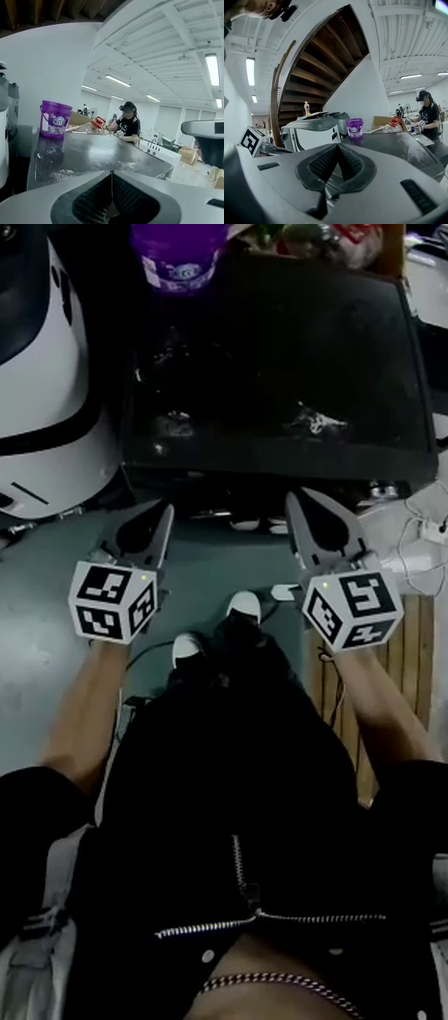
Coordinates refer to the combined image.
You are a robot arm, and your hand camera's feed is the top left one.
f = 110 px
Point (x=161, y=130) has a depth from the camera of 550 centimeters.
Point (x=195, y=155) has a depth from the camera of 355 centimeters.
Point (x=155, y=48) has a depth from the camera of 210 centimeters.
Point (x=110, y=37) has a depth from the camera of 180 centimeters.
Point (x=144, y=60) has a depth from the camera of 272 centimeters.
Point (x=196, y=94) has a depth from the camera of 357 centimeters.
